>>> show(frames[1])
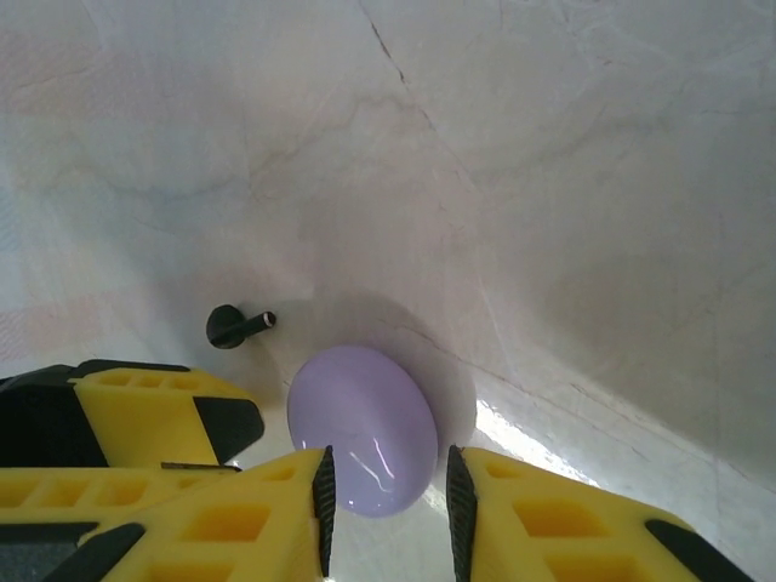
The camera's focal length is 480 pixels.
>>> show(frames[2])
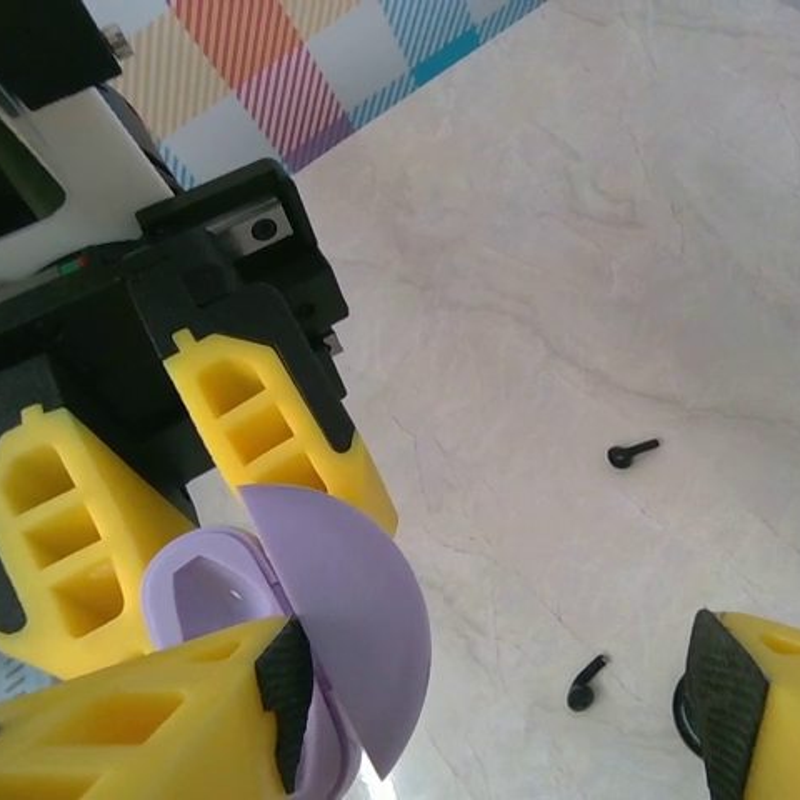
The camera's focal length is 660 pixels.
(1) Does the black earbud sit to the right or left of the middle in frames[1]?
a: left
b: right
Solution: a
